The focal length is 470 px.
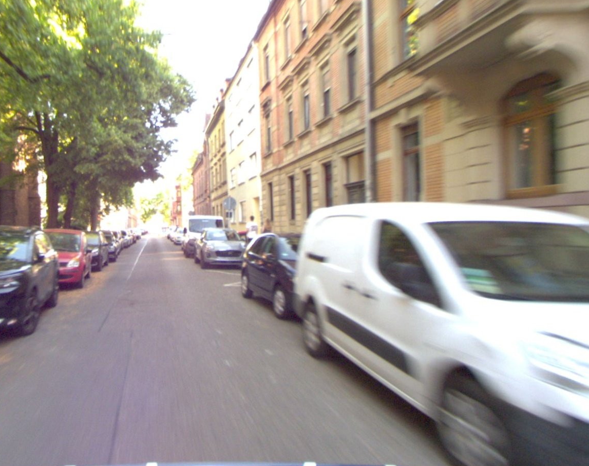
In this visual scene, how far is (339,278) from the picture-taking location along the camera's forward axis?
16.6 feet

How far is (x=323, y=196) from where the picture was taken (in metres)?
18.4

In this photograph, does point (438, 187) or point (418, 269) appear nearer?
point (418, 269)

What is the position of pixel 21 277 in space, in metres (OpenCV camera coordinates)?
(-3.92, 0.66, 6.03)

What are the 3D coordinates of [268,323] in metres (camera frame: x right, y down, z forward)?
(-0.52, 1.59, 8.44)

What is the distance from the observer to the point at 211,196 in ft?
163

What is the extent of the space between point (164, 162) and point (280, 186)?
8075 mm

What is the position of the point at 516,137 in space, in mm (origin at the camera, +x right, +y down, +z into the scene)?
(3789, -1749, 10120)

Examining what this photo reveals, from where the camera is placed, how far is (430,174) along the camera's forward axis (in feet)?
39.4

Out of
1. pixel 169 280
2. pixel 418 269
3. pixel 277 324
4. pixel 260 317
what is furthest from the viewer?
pixel 169 280

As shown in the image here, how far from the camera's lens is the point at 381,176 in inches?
558

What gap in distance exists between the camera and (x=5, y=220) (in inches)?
1384

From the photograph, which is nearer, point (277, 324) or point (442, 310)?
point (442, 310)

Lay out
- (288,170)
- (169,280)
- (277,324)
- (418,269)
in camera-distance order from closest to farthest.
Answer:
(418,269) → (277,324) → (169,280) → (288,170)

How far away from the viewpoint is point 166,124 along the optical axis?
93.2ft

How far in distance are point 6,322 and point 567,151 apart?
8.55 meters

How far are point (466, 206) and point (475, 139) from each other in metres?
1.32

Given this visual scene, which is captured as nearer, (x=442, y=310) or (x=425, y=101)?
(x=442, y=310)

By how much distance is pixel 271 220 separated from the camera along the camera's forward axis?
2578 centimetres

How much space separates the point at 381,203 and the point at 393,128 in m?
2.04

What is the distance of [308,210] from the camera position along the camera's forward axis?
20566mm

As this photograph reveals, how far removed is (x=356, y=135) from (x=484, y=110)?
17.8ft

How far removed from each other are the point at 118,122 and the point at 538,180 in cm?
2277
